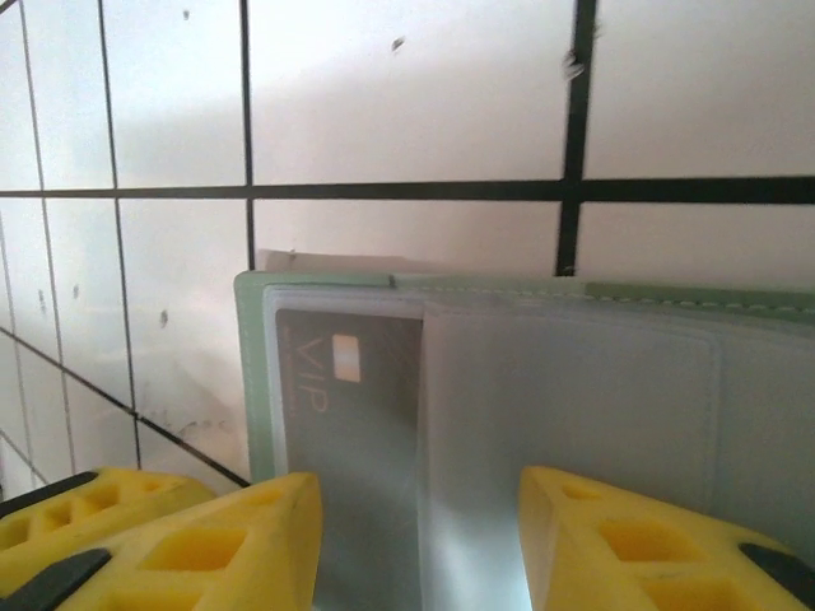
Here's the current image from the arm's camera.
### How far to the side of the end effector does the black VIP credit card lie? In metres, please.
left: 0.017 meters

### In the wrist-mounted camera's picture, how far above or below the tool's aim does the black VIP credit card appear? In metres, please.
up: 0.002 meters

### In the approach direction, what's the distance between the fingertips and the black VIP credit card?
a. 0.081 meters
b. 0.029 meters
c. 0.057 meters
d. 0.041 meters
d

